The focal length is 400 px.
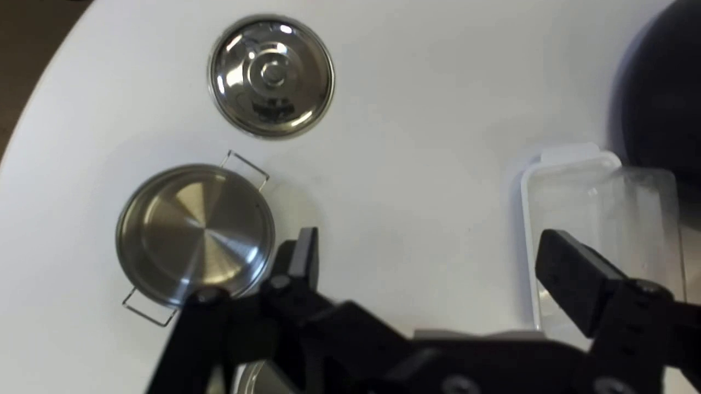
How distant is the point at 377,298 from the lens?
33.8cm

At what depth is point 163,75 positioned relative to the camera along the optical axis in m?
0.290

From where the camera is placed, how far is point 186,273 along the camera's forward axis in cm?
26.9

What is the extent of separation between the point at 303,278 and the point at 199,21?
0.249m

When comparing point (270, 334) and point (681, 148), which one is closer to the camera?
point (270, 334)

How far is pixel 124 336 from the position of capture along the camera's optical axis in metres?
0.301

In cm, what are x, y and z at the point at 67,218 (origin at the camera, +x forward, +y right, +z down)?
(28.6, -20.2, 1.4)

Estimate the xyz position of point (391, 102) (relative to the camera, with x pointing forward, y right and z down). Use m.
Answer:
(0.325, 0.033, -0.078)

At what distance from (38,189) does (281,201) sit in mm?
167

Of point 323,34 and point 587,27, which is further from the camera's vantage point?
point 587,27

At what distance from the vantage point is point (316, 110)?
31.4cm

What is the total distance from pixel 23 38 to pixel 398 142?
3.218 feet

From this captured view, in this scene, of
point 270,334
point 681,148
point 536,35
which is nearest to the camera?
point 270,334

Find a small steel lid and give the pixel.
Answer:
(273, 75)

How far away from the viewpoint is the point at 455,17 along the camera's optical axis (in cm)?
33.0

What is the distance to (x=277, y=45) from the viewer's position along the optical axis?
0.303 m

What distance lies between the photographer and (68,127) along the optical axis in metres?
0.281

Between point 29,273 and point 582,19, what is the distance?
0.485 m
